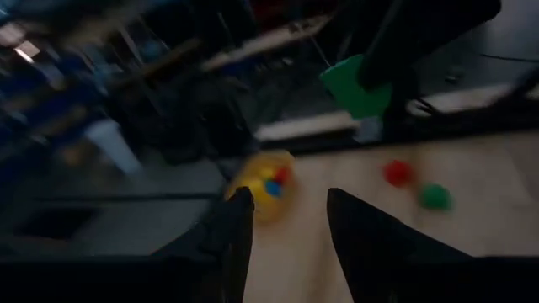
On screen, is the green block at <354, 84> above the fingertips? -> yes
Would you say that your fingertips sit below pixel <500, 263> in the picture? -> no
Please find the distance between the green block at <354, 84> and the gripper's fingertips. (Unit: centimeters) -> 9.6 centimeters
